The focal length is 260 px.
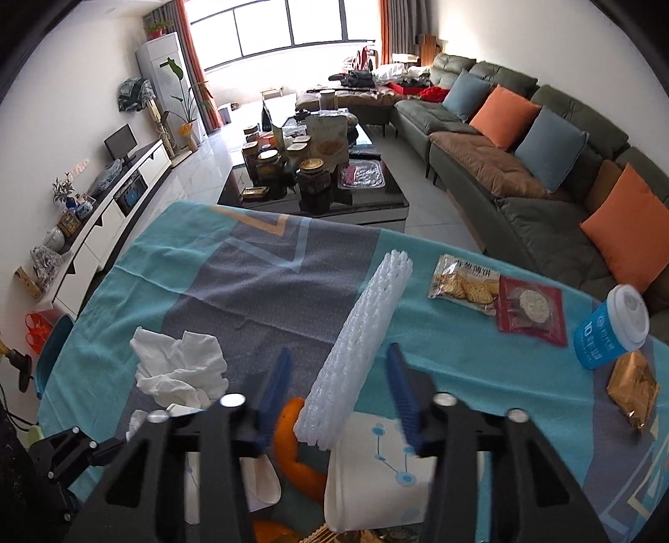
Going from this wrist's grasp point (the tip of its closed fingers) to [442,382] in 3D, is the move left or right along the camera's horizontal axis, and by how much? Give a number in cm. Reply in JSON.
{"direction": "right", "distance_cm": 7.6}

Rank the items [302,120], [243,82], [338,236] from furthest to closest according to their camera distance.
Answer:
[243,82]
[302,120]
[338,236]

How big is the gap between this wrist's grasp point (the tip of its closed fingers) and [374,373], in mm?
61

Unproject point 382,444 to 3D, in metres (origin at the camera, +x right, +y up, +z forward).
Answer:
(0.024, -0.083, 0.118)

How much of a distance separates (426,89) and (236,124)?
260.5 centimetres

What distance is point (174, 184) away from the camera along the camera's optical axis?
79.29 inches

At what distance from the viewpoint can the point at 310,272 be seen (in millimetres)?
231

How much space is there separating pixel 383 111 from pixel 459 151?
113.1 cm

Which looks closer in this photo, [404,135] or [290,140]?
[290,140]

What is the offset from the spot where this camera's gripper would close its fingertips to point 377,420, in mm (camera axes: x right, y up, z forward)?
(23, -41, 8)

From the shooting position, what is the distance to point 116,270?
0.867 feet

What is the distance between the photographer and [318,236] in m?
0.26

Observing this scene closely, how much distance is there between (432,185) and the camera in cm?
149.9

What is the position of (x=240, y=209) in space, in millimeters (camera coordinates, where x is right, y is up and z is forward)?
(-125, 103, 304)

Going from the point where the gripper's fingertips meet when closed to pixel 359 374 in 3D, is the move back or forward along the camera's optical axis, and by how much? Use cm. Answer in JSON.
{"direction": "back", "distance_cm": 2.2}

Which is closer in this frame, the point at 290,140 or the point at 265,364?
the point at 265,364

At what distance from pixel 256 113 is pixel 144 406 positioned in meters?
4.18

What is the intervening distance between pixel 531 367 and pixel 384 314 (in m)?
0.15

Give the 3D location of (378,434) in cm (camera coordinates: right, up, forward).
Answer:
(2.3, -8.1, 12.5)

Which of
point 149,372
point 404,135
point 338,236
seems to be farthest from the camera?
point 404,135

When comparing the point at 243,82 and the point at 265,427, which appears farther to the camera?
the point at 243,82

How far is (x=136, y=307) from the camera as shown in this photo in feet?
0.74

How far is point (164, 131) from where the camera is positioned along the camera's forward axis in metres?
2.08

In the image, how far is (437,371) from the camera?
173 millimetres

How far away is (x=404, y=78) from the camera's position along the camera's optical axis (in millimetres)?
1869

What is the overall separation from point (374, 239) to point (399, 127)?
6.495 feet

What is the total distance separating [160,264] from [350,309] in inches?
9.28
